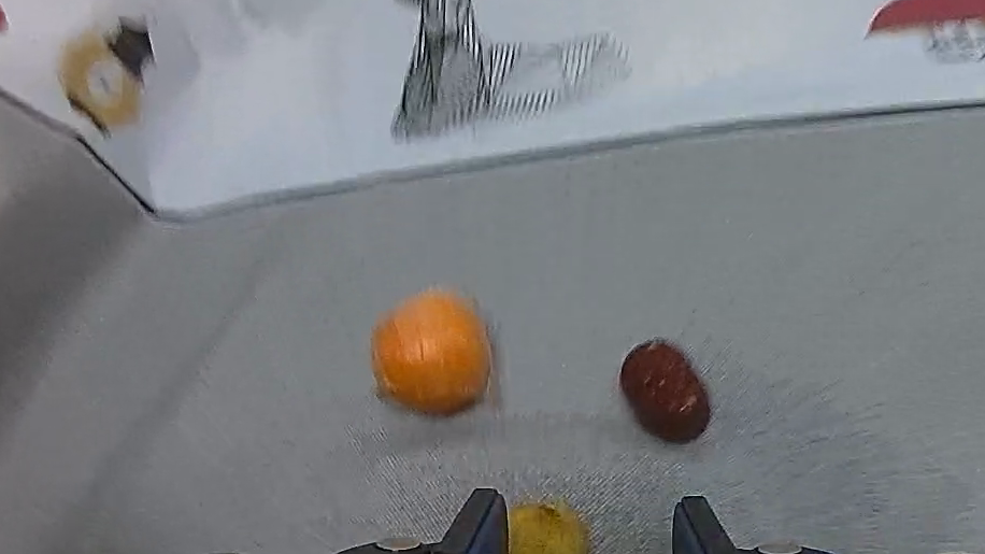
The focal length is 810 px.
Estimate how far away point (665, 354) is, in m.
0.237
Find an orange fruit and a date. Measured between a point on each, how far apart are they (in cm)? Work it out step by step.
Orange fruit: at (432, 365), depth ≈ 24.8 cm
Date: at (666, 392), depth ≈ 23.0 cm
Difference across the image ≈ 7.1 cm
Depth difference = 24.8 − 23.0 = 1.8 cm
Distance = √(difference across the image² + depth difference²) = √(7.1² + 1.8²) = 7.3 cm
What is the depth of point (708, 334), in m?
0.254
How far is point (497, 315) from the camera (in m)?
0.289
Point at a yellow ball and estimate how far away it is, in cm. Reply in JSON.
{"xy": [545, 548], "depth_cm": 20.4}
